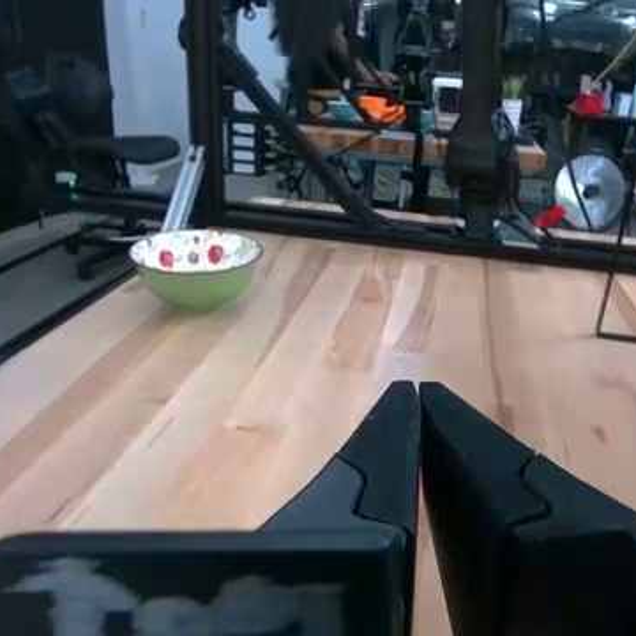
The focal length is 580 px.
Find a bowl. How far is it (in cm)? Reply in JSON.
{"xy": [188, 249], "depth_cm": 58.3}
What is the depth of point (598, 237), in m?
0.796
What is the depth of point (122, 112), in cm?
304.3
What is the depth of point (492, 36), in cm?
62.2
